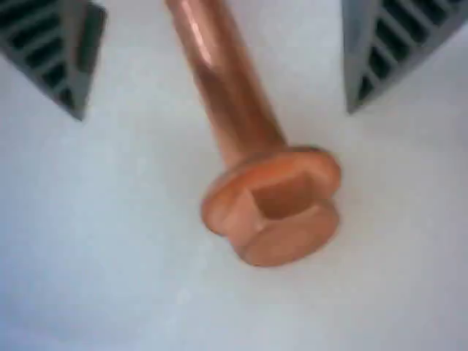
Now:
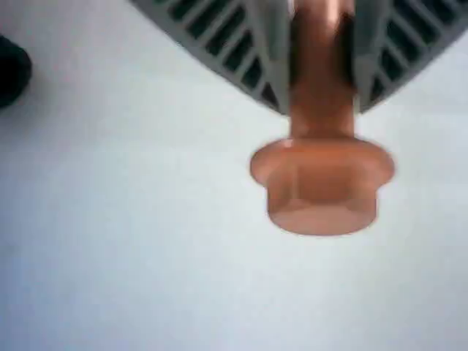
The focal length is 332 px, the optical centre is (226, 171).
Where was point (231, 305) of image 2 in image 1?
out of view
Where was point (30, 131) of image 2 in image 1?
out of view
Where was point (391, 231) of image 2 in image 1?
out of view
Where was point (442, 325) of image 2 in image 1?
out of view
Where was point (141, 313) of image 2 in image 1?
out of view
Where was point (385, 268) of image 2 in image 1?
out of view
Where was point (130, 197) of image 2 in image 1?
out of view
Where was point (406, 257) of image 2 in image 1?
out of view
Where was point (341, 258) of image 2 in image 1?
out of view
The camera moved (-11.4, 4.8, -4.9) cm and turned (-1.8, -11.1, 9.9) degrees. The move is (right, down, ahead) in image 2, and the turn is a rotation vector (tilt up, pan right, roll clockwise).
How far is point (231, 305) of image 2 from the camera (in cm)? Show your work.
Match in image 1: out of view, so can't triangulate
Estimated depth ≈ 18.6 cm
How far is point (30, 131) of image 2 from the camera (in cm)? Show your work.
Match in image 1: out of view, so can't triangulate
Estimated depth ≈ 15.0 cm
